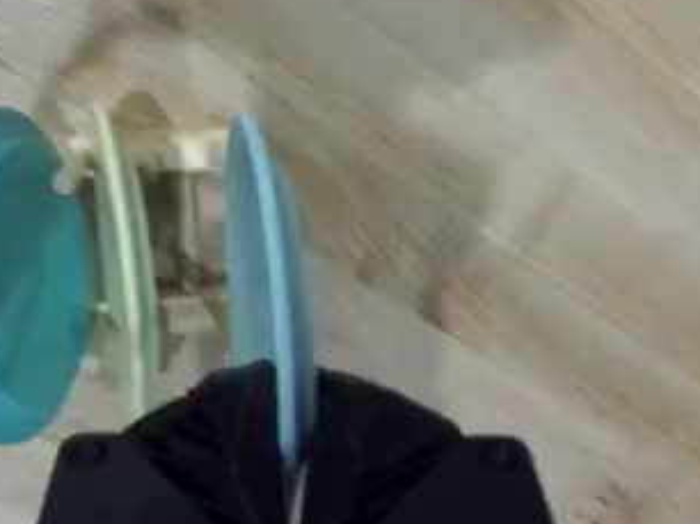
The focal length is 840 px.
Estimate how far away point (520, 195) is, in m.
0.37
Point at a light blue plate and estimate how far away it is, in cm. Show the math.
Position in the image: (5, 305)
Endpoints: (3, 108), (3, 442)
Apparent span = 442 − 108 = 334 px
Actual span ≈ 10.9 cm
Depth = focal length × actual span / apparent span = 840 × 10.9 / 334 = 27.4 cm
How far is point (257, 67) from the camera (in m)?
0.34
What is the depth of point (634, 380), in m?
0.41
